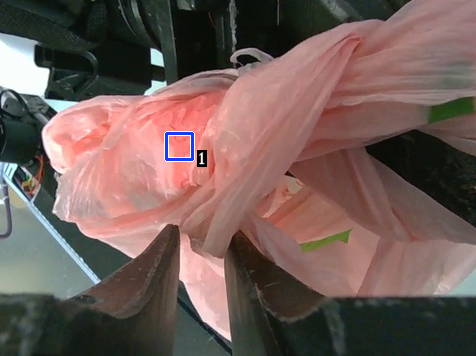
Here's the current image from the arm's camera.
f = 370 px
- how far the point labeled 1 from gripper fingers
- 4.8 centimeters
